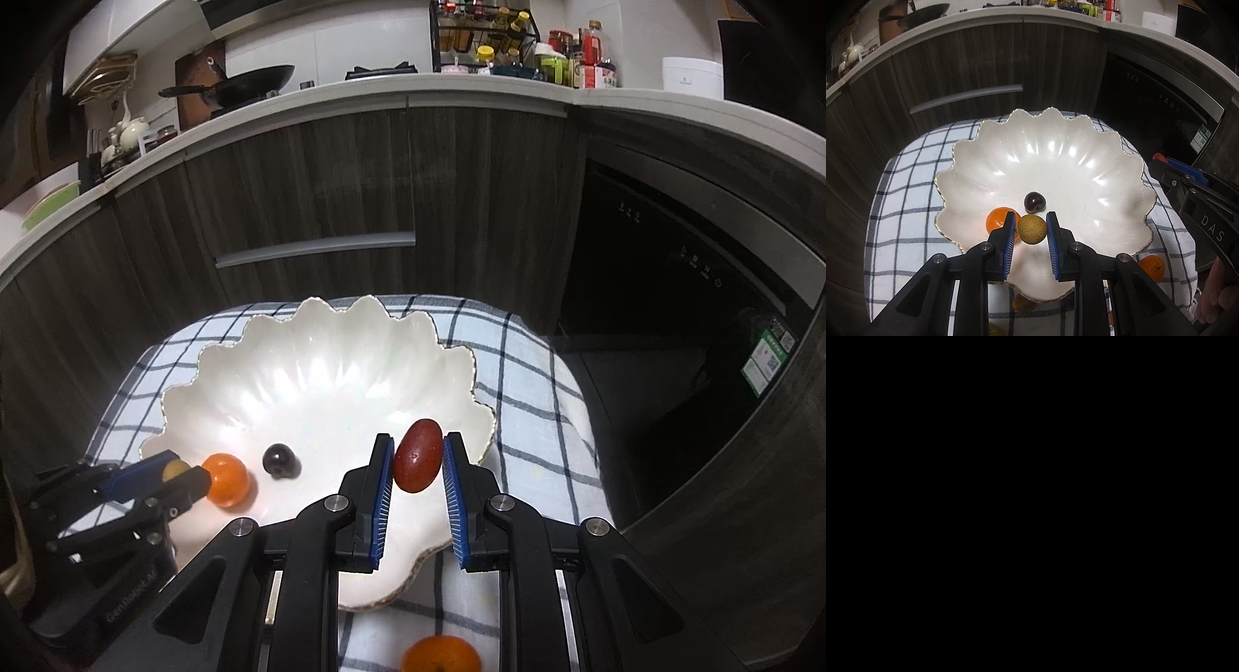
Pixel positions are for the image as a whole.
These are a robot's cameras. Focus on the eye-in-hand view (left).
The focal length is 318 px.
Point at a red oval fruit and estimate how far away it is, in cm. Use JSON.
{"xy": [417, 463], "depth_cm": 10.7}
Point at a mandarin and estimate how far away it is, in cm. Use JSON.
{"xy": [226, 477], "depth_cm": 19.8}
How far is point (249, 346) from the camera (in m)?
0.29
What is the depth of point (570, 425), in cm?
25.1
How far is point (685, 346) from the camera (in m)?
0.34
